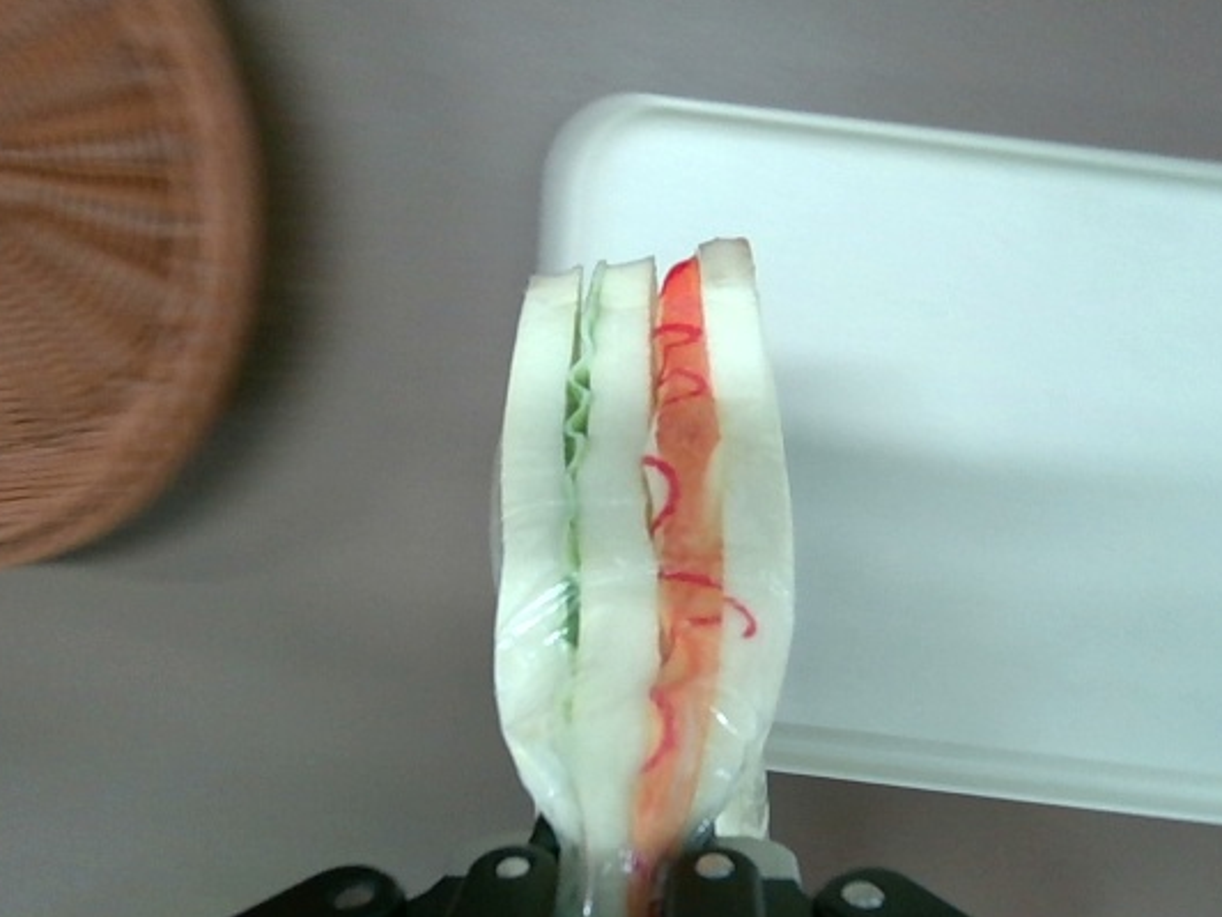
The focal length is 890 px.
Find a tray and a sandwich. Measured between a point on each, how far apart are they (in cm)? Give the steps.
Tray: pixel (1069, 456), depth ≈ 35.5 cm
Sandwich: pixel (644, 617), depth ≈ 13.7 cm
Difference in the image plane ≈ 15.9 cm
Depth difference = 35.5 - 13.7 = 21.8 cm
Straight-line distance = sqrt(difference in the image plane^2 + depth difference^2) = sqrt(15.9^2 + 21.8^2) = 27.0 cm
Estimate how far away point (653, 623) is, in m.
0.136
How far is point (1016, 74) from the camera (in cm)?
31.8
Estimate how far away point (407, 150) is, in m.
0.333
